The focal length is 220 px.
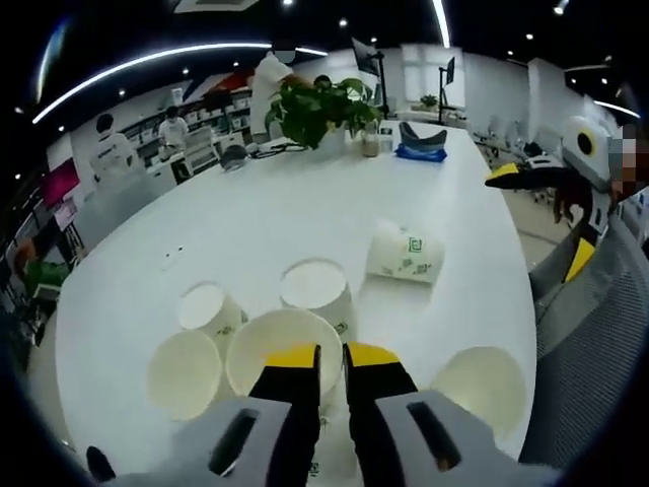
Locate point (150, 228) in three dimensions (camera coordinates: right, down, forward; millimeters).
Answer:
(-554, -44, 492)

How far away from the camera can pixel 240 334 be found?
12.6 cm

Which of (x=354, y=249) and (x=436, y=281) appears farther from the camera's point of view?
(x=354, y=249)

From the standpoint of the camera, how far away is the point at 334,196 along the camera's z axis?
464mm

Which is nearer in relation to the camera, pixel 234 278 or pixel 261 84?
pixel 234 278

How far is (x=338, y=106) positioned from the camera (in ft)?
1.879

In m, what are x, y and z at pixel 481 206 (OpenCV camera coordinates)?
(0.331, -0.080, 0.378)

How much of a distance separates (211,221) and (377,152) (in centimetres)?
57.1

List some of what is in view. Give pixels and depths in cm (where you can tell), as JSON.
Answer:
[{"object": "white table", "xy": [304, 203], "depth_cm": 45.6}, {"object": "wide cup", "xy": [275, 347]}]

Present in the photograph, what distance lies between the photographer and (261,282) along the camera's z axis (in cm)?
28.3

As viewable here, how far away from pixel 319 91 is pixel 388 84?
5.368 metres

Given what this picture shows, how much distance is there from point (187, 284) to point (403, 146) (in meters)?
0.725

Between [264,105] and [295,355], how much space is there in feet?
5.155

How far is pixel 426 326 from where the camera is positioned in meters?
0.203

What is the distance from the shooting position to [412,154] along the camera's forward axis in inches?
24.70

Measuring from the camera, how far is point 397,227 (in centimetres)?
23.6

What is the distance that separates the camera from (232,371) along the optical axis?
0.106 metres

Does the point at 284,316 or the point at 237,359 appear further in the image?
the point at 284,316
